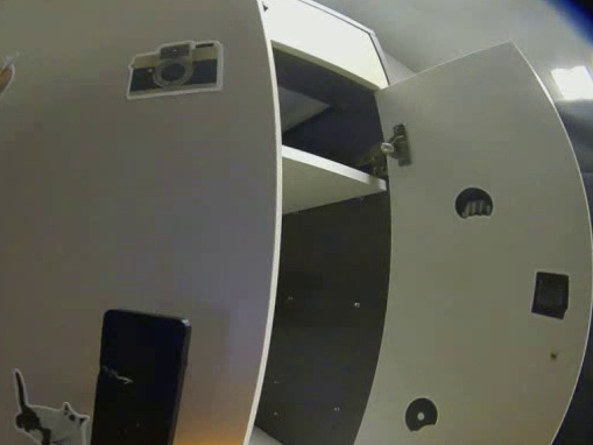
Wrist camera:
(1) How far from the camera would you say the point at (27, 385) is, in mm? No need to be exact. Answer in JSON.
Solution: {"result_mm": 108}
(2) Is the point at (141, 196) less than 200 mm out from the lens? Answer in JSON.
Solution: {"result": true}
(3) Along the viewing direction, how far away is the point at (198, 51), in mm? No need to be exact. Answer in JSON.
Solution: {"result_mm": 158}
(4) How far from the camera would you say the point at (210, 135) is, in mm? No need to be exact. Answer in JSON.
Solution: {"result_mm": 146}
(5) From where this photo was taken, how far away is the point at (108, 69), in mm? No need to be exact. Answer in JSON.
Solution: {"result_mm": 150}
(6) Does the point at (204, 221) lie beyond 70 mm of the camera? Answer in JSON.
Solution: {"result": true}
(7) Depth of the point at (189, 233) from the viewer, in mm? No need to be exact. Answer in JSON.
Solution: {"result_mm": 134}
